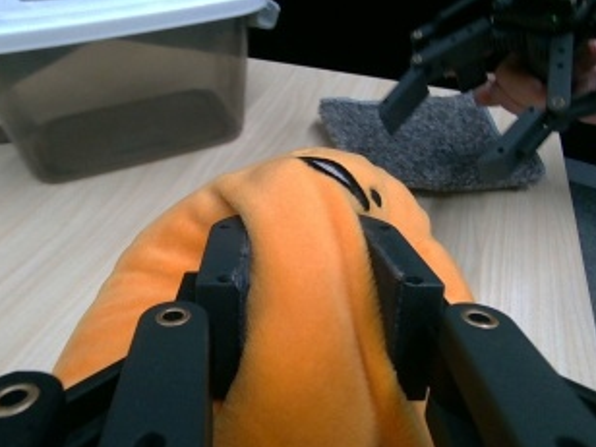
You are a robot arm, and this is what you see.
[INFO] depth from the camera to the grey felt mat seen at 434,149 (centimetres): 37.4
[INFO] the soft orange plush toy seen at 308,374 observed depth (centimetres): 7.8
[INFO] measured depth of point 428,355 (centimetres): 8.0
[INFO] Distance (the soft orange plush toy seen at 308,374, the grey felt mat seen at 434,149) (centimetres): 33.0
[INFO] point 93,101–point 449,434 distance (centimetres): 33.0
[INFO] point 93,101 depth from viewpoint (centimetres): 31.2
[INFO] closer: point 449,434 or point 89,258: point 449,434
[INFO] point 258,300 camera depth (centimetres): 8.3
